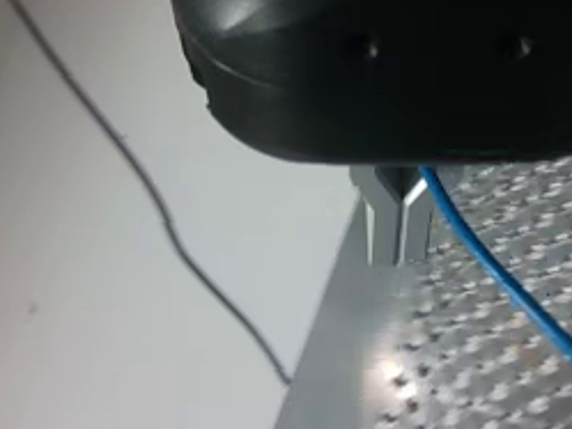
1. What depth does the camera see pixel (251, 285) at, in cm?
~117.7 centimeters.
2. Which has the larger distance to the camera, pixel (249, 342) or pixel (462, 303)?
Pixel (249, 342).
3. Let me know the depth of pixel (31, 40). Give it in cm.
~175.1 centimeters.
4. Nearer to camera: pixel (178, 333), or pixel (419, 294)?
Pixel (419, 294).
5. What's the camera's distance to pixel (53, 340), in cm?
~132.1 centimeters.
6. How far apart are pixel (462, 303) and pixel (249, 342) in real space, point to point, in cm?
~80.9 centimeters.
